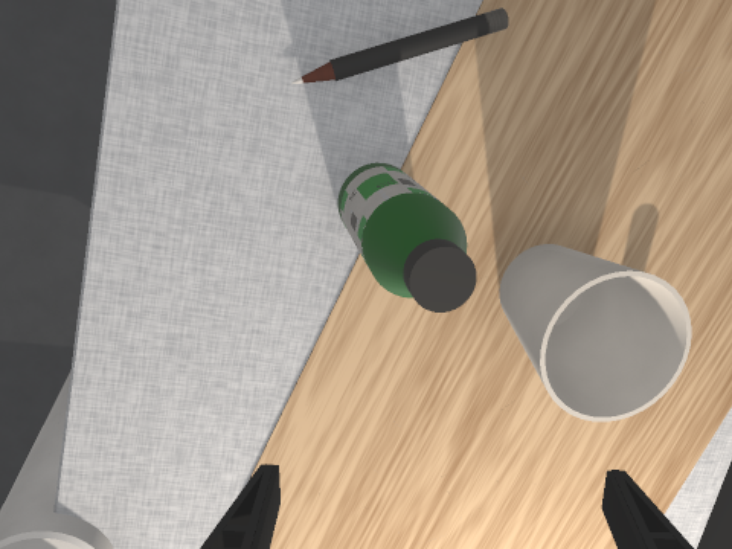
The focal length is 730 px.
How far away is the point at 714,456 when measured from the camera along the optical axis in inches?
22.51

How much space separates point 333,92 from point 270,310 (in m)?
0.144

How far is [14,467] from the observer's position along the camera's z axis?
1478 millimetres

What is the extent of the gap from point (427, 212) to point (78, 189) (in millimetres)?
1144

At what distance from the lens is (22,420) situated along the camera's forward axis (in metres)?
1.451

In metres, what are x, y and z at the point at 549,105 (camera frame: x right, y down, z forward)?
(0.118, -0.108, 0.460)

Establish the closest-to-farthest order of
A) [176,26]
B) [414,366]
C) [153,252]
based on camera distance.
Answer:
[176,26]
[153,252]
[414,366]

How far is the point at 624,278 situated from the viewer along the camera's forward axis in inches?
17.28

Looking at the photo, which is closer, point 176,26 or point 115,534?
point 176,26

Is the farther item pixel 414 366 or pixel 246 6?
pixel 414 366

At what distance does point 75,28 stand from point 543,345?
3.746ft

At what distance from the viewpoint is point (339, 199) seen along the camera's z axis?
451mm

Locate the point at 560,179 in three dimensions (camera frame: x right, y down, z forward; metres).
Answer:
(0.129, -0.063, 0.476)

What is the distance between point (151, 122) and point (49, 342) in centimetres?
111.9

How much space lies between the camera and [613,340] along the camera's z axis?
1.514 feet

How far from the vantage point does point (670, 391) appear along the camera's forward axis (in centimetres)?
54.3

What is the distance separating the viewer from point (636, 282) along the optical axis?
428 mm
